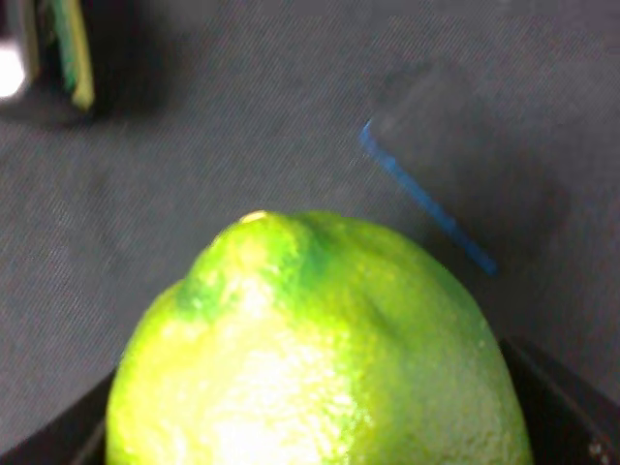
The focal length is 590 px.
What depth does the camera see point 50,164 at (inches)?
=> The camera is 11.8 in from point 50,164.
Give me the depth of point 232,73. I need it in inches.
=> It's 12.1 in away.
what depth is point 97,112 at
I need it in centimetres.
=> 30.2 cm, roughly.
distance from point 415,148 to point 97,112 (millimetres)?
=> It's about 168 mm.
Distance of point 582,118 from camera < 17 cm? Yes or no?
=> No.
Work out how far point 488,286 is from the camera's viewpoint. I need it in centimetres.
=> Close to 34.1 cm.
